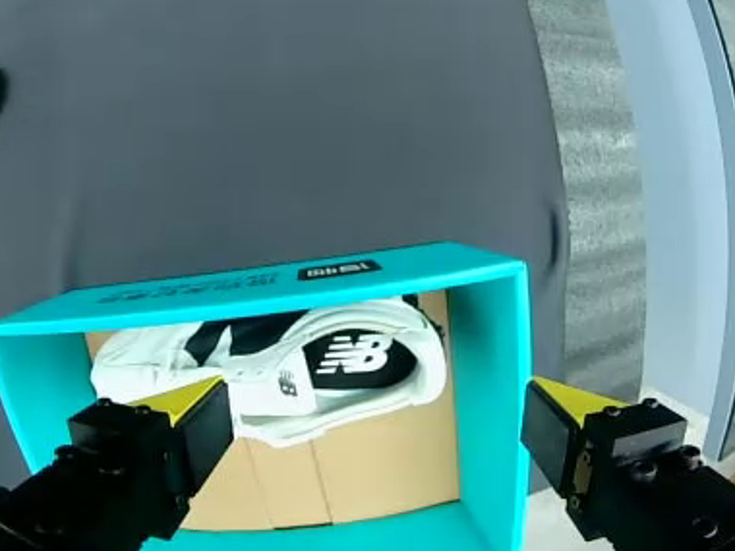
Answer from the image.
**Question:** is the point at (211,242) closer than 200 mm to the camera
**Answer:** nope

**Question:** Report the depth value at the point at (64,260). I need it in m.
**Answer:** 0.315

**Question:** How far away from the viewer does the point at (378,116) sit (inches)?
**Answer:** 13.3

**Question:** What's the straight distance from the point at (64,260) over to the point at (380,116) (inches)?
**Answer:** 13.0

